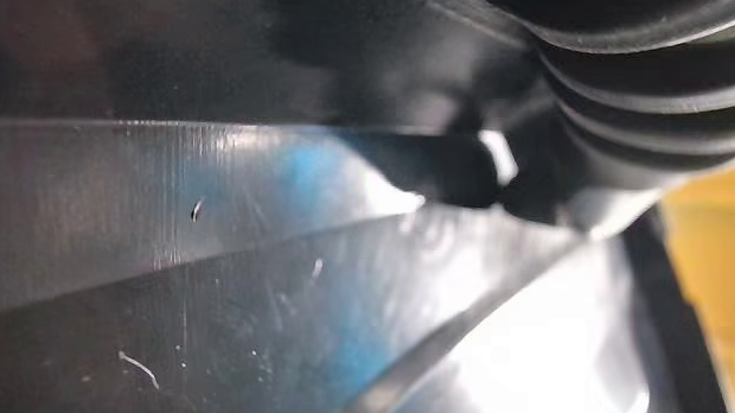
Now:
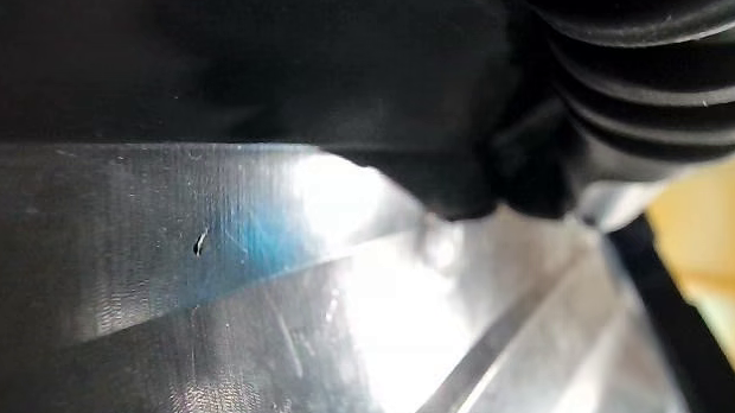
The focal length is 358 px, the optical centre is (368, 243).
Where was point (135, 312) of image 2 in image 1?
moved
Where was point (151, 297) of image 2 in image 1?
moved
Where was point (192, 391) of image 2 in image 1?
moved
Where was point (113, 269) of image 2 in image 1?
moved
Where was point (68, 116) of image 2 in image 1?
moved
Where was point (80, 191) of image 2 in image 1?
moved
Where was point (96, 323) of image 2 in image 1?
moved
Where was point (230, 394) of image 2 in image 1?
moved
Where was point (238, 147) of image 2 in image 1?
moved
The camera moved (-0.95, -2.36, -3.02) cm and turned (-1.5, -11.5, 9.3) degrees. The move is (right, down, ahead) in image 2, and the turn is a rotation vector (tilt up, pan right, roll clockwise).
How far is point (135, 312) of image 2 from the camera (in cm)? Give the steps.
Same point in image 1: it moved, so can't triangulate
Estimated depth ≈ 6.7 cm
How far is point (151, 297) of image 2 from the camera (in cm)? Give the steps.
Same point in image 1: it moved, so can't triangulate
Estimated depth ≈ 6.9 cm
